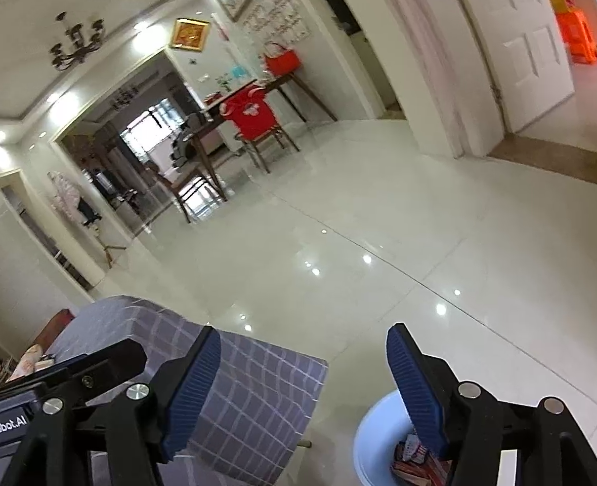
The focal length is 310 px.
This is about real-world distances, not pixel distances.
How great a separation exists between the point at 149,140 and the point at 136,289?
3031 millimetres

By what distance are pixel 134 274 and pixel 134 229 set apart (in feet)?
5.512

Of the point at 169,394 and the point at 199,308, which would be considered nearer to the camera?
the point at 169,394

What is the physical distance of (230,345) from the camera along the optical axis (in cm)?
45.6

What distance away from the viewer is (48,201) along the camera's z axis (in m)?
3.122

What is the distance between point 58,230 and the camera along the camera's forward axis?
3.165m

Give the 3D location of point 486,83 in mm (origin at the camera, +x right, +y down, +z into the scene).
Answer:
(908, -780, 1172)

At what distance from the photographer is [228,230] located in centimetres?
228.6

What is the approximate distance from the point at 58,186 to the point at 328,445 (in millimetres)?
4297

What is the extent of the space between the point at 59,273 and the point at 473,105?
3.768 m

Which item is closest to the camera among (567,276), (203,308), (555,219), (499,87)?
(567,276)

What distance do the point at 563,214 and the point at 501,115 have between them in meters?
0.728

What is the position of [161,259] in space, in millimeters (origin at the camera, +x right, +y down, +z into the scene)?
(-1262, 144, 2687)

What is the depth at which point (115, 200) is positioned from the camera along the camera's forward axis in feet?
13.954

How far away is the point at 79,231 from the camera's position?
137.45 inches

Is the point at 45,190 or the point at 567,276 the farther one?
the point at 45,190

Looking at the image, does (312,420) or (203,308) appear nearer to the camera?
(312,420)

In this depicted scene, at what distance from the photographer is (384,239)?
1292 mm

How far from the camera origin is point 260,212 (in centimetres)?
220.0

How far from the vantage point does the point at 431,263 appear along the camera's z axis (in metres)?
1.052

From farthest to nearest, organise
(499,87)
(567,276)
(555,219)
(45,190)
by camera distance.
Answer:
(45,190), (499,87), (555,219), (567,276)

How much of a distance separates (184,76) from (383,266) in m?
3.958

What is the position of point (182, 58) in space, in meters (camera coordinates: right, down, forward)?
(-1.616, -2.557, 3.570)
